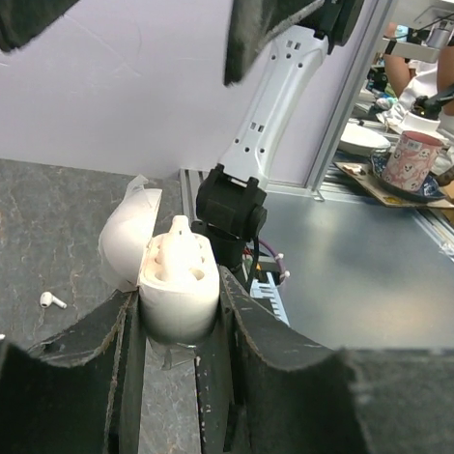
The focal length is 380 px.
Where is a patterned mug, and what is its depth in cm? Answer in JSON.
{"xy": [413, 156], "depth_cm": 81.9}
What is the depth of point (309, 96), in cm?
73.8
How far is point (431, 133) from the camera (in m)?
1.231
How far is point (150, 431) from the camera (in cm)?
35.2
